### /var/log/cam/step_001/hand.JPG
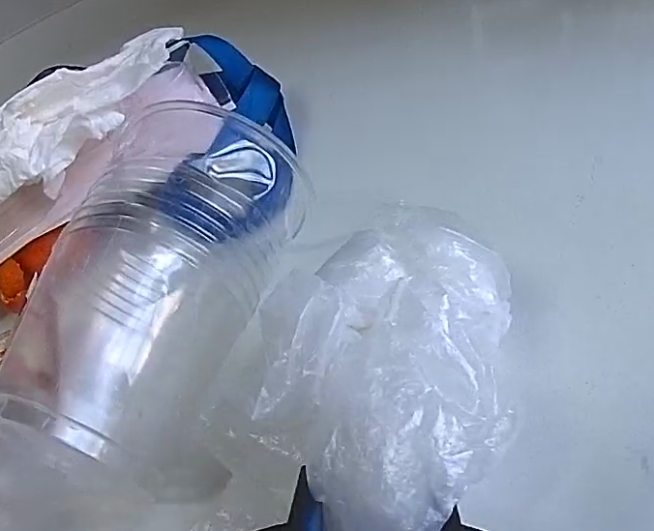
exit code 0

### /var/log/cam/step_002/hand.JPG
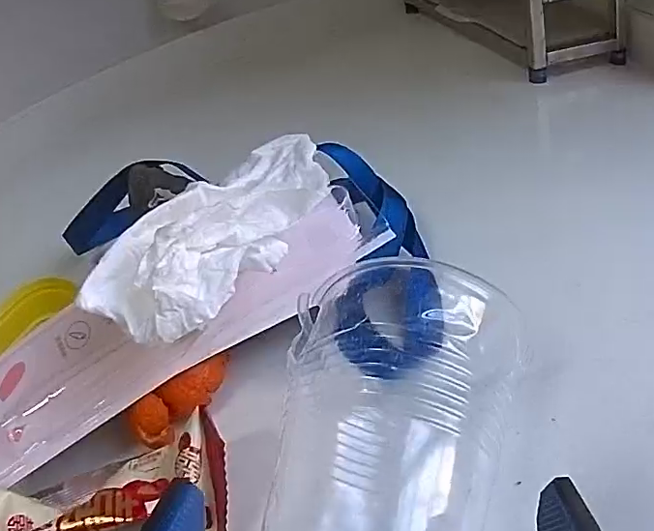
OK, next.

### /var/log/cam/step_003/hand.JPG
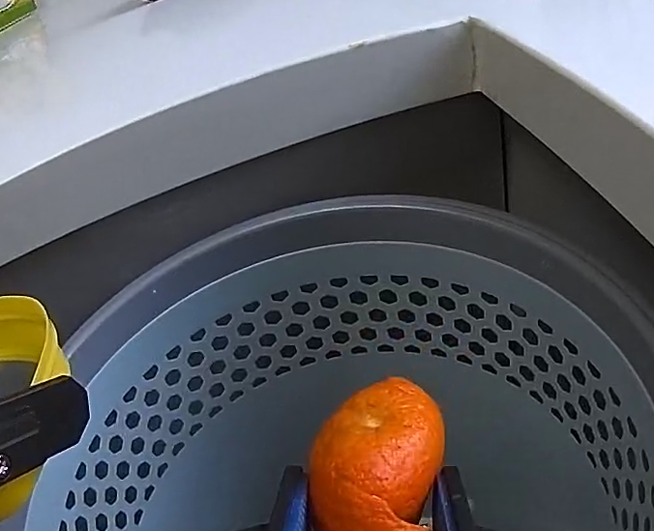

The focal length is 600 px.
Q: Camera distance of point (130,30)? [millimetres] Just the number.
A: 362
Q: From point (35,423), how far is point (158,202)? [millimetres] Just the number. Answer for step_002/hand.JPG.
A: 105
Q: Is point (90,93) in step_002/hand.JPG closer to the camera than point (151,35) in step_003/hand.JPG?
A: no
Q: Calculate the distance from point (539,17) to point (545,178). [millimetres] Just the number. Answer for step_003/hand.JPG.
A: 77
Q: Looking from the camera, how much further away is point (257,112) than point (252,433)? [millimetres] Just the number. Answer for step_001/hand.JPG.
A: 126
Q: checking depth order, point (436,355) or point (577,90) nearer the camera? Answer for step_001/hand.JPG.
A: point (436,355)
